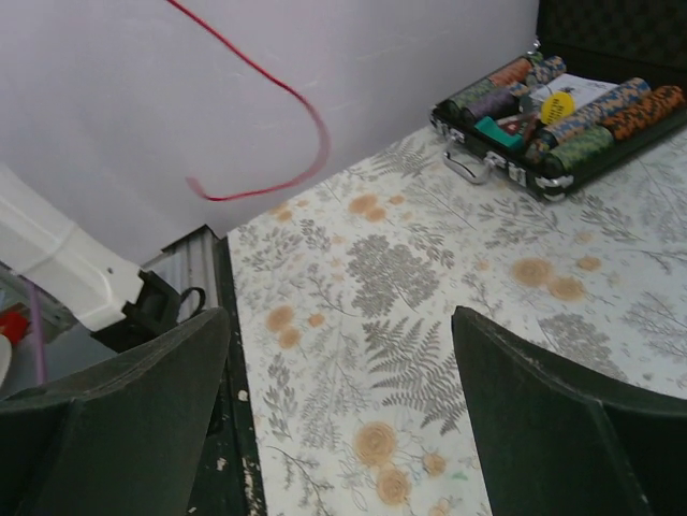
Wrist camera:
What's the distance to the spot at pixel (296,487) from the camera position? [cm] Format: JSON
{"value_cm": 38.2}
Guess how far the spot at pixel (465,177) is from the lens. [cm] Format: JSON
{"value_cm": 59.2}
Need depth of the spot at pixel (19,184) from the camera. [cm] Format: JSON
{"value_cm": 36.4}
What distance is there between the spot at pixel (296,487) and the spot at pixel (660,368)? [cm] Format: JSON
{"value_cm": 32.5}
At what distance from the camera does the spot at pixel (74,232) appear? [cm] Format: JSON
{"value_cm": 39.3}
